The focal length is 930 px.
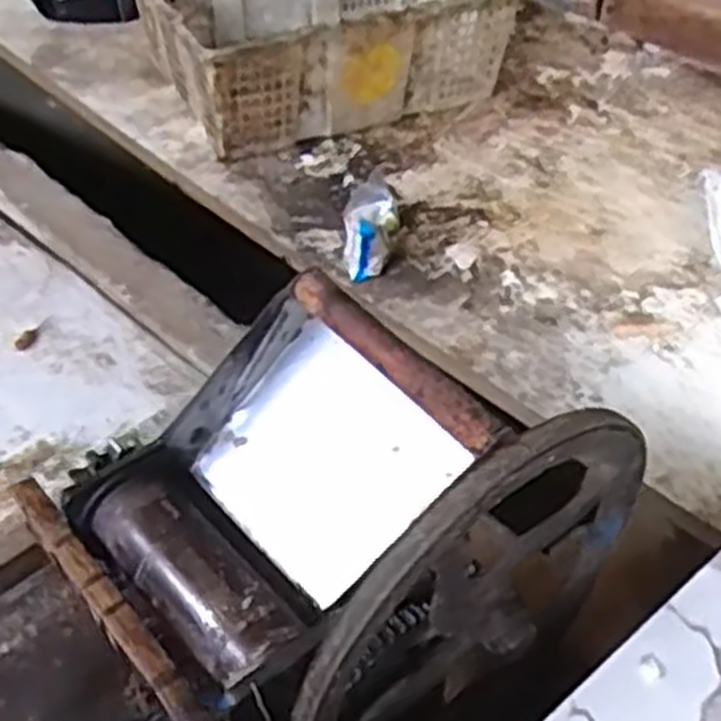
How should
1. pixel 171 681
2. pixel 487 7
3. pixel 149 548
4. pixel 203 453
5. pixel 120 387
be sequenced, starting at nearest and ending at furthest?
pixel 171 681
pixel 149 548
pixel 203 453
pixel 120 387
pixel 487 7

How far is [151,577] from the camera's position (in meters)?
0.518

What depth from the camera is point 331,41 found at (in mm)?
1185

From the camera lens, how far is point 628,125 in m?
1.330

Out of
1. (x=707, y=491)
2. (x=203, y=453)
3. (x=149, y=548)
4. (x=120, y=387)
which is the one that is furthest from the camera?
(x=120, y=387)

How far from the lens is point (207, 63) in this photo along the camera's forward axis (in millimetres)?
1107

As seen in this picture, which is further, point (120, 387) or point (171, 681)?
point (120, 387)

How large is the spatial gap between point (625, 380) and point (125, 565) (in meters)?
0.593

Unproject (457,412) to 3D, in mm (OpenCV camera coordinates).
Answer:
(51, 28, 491)

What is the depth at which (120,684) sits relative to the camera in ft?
2.345

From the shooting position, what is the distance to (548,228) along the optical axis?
1147 millimetres

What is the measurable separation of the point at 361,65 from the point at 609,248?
39.9 cm

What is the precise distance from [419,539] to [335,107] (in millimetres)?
940

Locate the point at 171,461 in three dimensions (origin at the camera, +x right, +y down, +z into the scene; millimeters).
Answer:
(-118, 64, 576)

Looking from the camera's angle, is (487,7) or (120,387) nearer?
(120,387)

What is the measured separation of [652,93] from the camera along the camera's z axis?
1.401 metres

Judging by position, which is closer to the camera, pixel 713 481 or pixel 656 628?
pixel 656 628

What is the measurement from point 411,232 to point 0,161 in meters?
0.591

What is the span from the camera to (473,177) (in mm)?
1230

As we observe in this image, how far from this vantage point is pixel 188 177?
1206 millimetres

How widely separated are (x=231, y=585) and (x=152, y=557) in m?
0.052

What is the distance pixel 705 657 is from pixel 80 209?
97.7cm

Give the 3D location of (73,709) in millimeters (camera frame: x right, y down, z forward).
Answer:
(-221, 269, 700)
